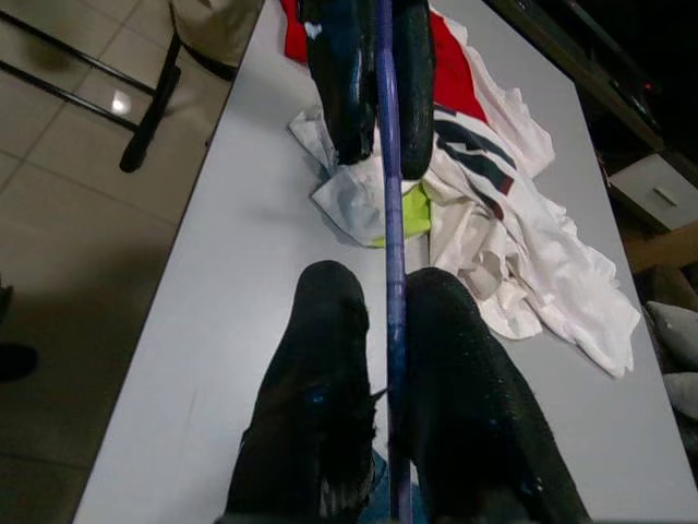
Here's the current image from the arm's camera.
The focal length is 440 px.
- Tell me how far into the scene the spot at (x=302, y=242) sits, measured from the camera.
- 35.6 cm
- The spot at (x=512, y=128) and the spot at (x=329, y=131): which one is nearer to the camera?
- the spot at (x=329, y=131)
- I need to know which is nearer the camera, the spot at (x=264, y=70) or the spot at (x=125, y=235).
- the spot at (x=264, y=70)
